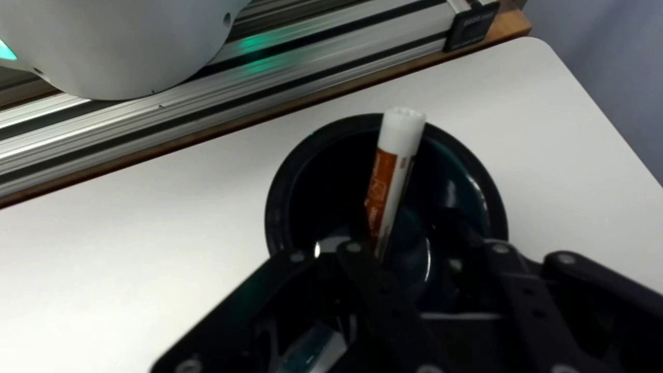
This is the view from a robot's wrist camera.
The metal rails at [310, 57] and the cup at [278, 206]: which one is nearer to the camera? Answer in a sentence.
The metal rails at [310, 57] and the cup at [278, 206] differ in depth, and the closer of them is the cup.
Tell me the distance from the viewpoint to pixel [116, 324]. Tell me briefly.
Pixel [116, 324] sits 233 millimetres from the camera.
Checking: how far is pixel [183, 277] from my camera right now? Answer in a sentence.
From the viewpoint of this photo, pixel [183, 277] is 244 millimetres away.
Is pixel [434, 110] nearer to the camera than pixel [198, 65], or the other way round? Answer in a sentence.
Checking pixel [198, 65] against pixel [434, 110], the one with less depth is pixel [198, 65].
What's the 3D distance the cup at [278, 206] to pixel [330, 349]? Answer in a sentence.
A string stretched from the cup at [278, 206] to pixel [330, 349] would measure 106 millimetres.
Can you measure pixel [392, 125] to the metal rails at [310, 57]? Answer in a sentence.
In the real scene, pixel [392, 125] and the metal rails at [310, 57] are separated by 127 millimetres, point to point.
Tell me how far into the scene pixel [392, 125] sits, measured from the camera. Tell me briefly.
In camera coordinates, pixel [392, 125] has a depth of 165 millimetres.
